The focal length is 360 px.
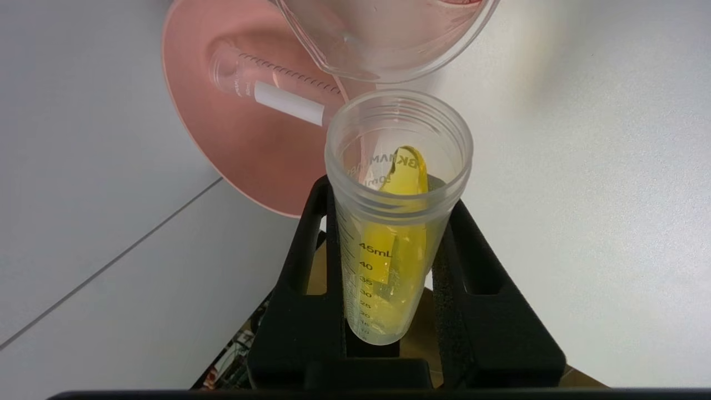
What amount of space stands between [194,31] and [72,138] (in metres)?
0.128

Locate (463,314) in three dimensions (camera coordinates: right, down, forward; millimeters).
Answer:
(23, 24, 73)

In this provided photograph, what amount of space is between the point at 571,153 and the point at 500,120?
1.80 inches

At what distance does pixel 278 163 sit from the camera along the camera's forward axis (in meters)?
0.285

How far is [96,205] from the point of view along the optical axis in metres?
0.302

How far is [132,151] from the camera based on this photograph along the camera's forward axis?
31.1 cm

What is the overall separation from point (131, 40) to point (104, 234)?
171 mm

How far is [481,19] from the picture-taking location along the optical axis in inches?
3.88

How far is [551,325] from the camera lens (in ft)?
1.016

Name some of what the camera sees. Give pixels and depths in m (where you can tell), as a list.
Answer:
- beaker [383, 50]
- empty clear tube [278, 83]
- pink bowl [244, 128]: 0.282 m

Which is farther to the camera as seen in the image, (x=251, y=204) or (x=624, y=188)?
(x=251, y=204)

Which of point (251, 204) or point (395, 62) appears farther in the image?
point (251, 204)

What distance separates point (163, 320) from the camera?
0.454 m

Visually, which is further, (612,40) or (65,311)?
(65,311)

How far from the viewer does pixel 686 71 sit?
0.165 m

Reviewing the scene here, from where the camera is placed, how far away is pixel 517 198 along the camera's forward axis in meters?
0.252

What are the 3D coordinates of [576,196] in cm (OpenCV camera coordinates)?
(14.4, -0.1, 22.8)

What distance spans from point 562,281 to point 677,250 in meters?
0.076
